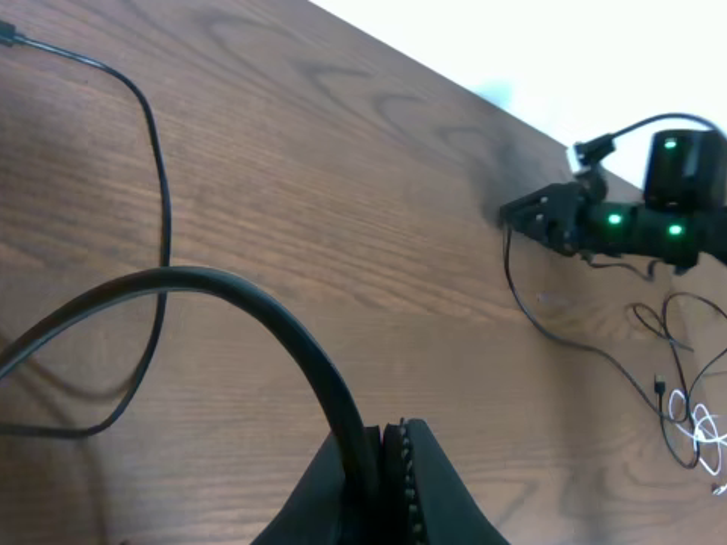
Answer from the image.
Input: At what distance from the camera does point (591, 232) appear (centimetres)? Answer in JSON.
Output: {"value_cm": 52.3}
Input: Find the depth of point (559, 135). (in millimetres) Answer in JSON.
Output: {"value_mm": 862}
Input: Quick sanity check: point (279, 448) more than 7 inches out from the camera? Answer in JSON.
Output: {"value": true}
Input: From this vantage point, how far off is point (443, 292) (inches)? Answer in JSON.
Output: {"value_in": 21.4}
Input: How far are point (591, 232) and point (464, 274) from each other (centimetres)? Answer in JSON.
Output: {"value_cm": 14.7}
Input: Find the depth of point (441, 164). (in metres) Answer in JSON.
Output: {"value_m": 0.620}
